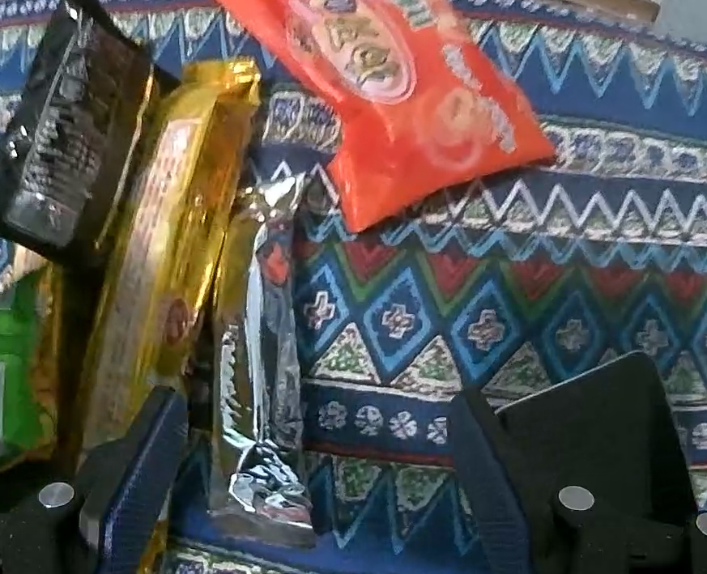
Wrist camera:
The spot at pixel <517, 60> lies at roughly 210 millimetres from the camera.
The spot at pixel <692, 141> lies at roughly 194 millimetres from the camera.
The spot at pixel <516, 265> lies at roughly 201 millimetres from the camera.
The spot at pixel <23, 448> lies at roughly 124 millimetres from the camera.
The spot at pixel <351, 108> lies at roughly 195 millimetres from the camera.
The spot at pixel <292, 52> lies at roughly 203 millimetres from the camera.
